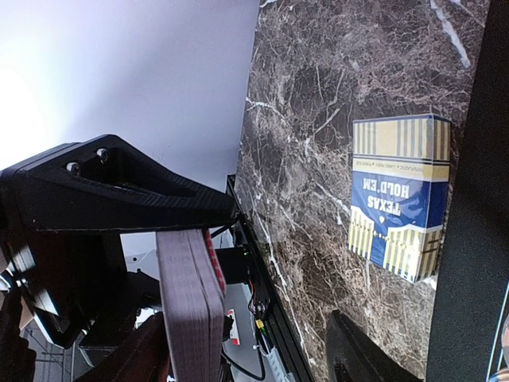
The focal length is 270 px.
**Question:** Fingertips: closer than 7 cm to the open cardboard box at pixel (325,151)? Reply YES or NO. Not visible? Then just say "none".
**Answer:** none

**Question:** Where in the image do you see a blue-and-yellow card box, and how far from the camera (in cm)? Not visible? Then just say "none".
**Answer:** (398,200), 14 cm

